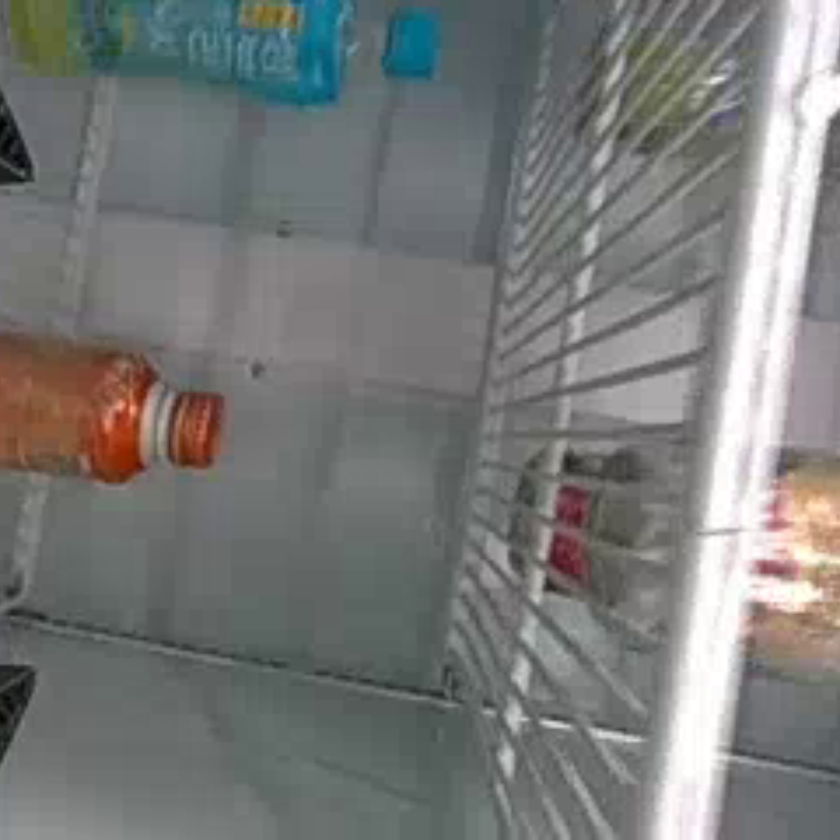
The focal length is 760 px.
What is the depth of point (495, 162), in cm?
51.2
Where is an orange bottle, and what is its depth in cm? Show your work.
Location: (50, 404)
Endpoints: (69, 473), (88, 348)
Size in pixels = √((88 − 69)² + (473 − 348)²) = 126 px
True size ≈ 5.8 cm
Depth = focal length × true size ÷ size in pixels = 760 × 5.8 ÷ 126 = 35.0 cm
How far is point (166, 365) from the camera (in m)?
0.51
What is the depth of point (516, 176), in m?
0.50
